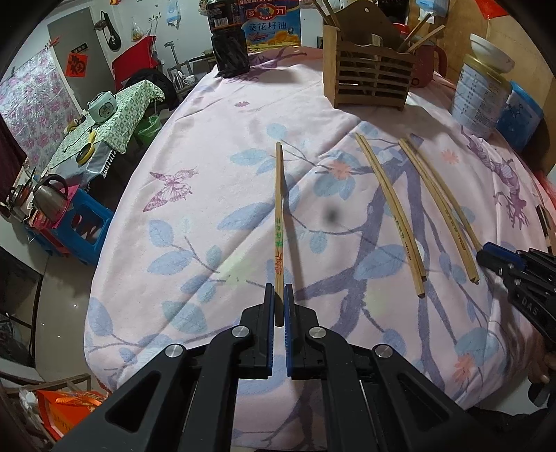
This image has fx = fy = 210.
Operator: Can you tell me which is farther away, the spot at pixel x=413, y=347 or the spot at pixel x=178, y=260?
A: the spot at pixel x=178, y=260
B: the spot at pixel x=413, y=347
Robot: A: the spot at pixel x=178, y=260
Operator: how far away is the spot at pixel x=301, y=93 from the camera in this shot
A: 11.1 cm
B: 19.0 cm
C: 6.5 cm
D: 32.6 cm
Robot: D: 32.6 cm
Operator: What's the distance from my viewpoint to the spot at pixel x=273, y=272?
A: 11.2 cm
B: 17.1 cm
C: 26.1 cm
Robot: B: 17.1 cm
